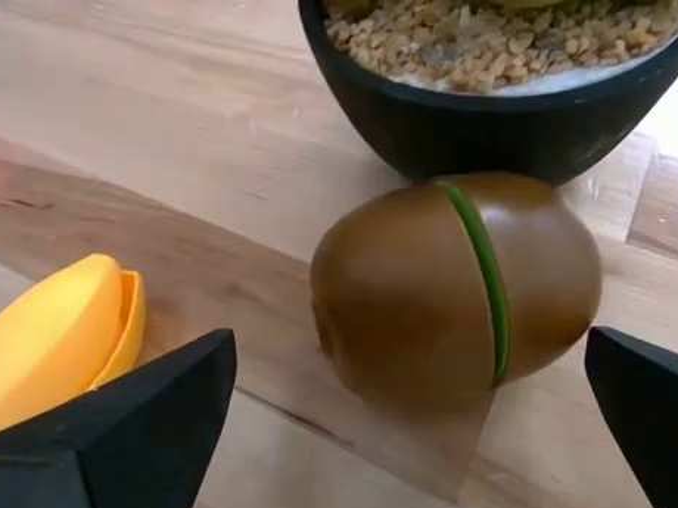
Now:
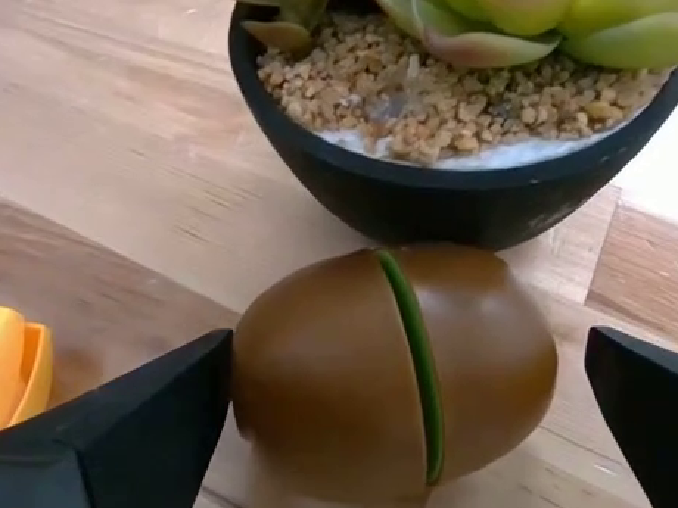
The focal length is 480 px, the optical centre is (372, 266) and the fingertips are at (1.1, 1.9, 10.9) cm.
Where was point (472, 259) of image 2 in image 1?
[525, 182]
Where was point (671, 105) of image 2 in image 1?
out of view
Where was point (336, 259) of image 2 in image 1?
[400, 190]
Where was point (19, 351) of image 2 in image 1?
[119, 293]
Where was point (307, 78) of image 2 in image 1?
[371, 32]
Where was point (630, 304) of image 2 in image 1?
[670, 240]
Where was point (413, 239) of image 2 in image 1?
[468, 171]
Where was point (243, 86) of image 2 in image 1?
[313, 41]
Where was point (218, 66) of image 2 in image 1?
[269, 52]
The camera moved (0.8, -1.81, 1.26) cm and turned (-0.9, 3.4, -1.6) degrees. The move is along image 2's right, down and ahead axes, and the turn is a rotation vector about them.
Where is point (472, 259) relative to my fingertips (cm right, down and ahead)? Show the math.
In image 1: (525, 182)
Lens distortion: small
Corrected for the turn = (525, 182) rotated by (0.9, -3.4, 1.6) degrees = (497, 180)
Disparity in y = 180 − 259 = -79 px
Pixels from centre = 180 − 266 = -86 px
Depth = (focal length × move down − pixels from centre × move ahead) / disparity = (480 × (-1.81) − (-86) × 1.26) / (-79) = (-868.8 − (-108.36)) / (-79) = -760.44 / (-79) = 9.6 cm
Right of the camera = (x − centre x) × depth / focal length = (472 − 372) × 9.6 / 480 = 2.0 cm
Down from the camera = (y − centre y) × depth / focal length = (259 − 266) × 9.6 / 480 = -0.1 cm
Offset = (right, down, depth) − fingertips = (2.0, -0.1, 9.6) − (1.1, 1.9, 10.9) = (0.9, -2.0, -1.3) cm
Between the fingers? no
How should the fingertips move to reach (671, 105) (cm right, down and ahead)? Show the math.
In image 1: out of view, so can't triangulate
Estimated depth ≈ 9.1 cm
Right of the camera = (x − centre x) × depth / focal length = (671 − 372) × 9.1 / 480 = 5.7 cm
Down from the camera = (y − centre y) × depth / focal length = (105 − 266) × 9.1 / 480 = -3.1 cm
Offset = (right, down, depth) − fingertips = (5.7, -3.1, 9.1) − (1.1, 1.9, 10.9) = (4.6, -5.0, -1.8) cm
Between the fingers? no
